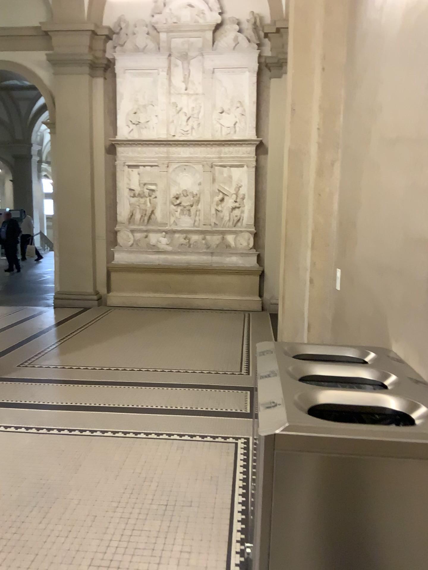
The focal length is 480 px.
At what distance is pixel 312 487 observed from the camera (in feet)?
3.93

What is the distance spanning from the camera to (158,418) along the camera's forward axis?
366 cm

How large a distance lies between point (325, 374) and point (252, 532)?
946 millimetres

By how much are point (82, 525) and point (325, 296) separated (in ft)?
7.05

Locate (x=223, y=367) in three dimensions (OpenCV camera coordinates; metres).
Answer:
(0.08, 0.85, 4.79)

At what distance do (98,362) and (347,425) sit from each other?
3.88m

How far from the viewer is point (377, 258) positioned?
2.29m

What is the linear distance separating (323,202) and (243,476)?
1.93 meters

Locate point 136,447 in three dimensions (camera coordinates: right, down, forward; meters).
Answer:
(-0.54, 1.12, 3.23)

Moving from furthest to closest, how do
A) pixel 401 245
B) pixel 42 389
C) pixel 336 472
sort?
pixel 42 389 → pixel 401 245 → pixel 336 472

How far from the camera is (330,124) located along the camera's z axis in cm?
332

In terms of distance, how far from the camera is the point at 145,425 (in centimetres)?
355

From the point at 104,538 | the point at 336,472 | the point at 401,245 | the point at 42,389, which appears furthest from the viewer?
the point at 42,389

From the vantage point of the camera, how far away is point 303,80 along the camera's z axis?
3449 mm

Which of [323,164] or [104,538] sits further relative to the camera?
[323,164]

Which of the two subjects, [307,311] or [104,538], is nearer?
[104,538]

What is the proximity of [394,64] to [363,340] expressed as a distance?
4.38 feet

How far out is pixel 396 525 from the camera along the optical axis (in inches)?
46.9

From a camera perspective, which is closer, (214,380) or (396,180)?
(396,180)

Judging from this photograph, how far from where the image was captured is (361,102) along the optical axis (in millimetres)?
2648

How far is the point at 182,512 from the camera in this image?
251 centimetres

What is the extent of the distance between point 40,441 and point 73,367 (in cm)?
145

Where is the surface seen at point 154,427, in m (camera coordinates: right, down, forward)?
(-0.45, 1.07, 3.52)
